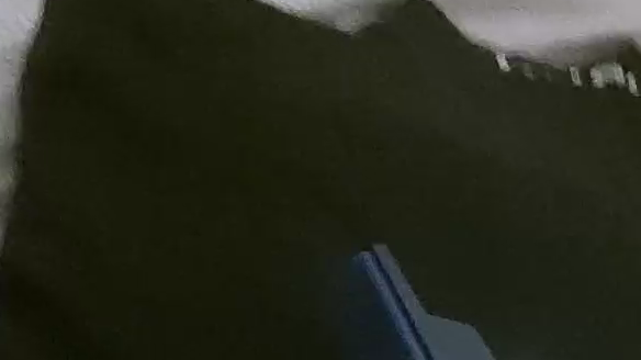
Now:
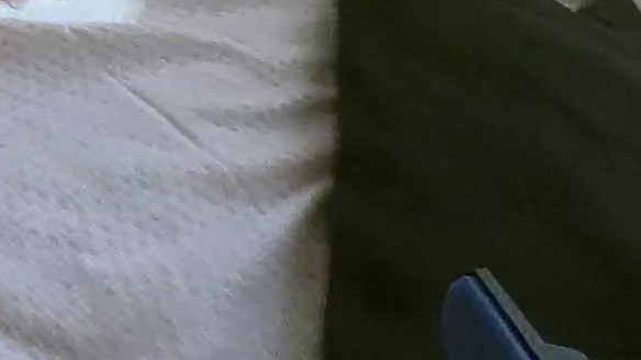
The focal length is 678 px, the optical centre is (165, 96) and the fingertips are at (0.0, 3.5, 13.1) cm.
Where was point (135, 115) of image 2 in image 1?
out of view
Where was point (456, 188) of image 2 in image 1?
[146, 302]
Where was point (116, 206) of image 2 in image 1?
out of view
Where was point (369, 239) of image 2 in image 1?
out of view
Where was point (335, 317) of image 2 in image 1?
out of view
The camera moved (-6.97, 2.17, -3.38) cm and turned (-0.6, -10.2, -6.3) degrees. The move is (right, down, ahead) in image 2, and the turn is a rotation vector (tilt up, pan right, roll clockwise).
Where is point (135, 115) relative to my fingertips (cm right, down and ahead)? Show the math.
In image 1: out of view, so can't triangulate
Depth ≈ 21.8 cm
Right of the camera = (x - centre x) · depth / focal length = (135 - 165) · 21.8 / 678 = -1.0 cm
Down from the camera = (y - centre y) · depth / focal length = (115 - 96) · 21.8 / 678 = 0.6 cm
Offset = (right, down, depth) - fingertips = (-1.0, 0.6, 21.8) - (0.0, 3.5, 13.1) = (-1.0, -2.9, 8.7) cm
Between the fingers? no
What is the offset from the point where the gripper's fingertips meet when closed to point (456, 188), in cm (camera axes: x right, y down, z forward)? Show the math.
In image 1: (146, 302)
Lens distortion: too large to triangulate
Depth ≈ 19.5 cm
Right of the camera ≈ 9.0 cm
Down from the camera ≈ 2.8 cm
Offset = (right, down, depth) - fingertips = (9.0, 2.8, 19.5) - (0.0, 3.5, 13.1) = (9.0, -0.7, 6.4) cm
Between the fingers? no
